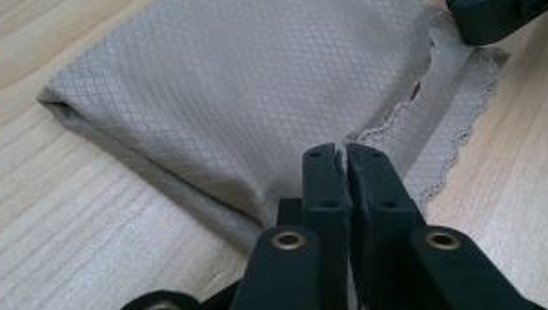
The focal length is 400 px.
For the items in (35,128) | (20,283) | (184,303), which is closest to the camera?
(184,303)

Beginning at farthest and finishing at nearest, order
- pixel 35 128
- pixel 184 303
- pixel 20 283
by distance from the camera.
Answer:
pixel 35 128 → pixel 20 283 → pixel 184 303

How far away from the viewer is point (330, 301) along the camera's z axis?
7.7 centimetres

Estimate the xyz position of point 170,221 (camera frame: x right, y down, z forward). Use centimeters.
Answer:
(-3.1, 2.0, 12.2)

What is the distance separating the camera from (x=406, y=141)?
0.123 metres

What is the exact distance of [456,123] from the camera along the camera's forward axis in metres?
0.143

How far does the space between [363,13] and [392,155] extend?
7.7cm

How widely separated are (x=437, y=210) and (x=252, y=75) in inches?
3.11

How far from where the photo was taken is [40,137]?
0.132 m

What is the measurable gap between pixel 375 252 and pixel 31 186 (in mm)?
105

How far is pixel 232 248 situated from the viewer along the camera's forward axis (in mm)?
117

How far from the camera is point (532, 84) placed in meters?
0.158

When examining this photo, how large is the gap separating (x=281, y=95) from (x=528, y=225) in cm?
9.6

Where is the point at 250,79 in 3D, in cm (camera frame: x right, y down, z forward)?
(-0.8, -2.6, 14.0)

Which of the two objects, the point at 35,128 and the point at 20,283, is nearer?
the point at 20,283

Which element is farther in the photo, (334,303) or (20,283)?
(20,283)

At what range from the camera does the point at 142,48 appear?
0.132m

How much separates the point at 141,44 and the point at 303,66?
0.185 ft

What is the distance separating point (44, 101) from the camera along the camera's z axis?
0.448 ft

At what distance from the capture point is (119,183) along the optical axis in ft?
0.414

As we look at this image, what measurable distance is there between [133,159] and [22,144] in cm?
3.9

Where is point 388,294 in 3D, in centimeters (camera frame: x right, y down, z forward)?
(2.3, 2.7, 7.6)

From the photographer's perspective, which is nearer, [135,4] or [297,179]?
[297,179]
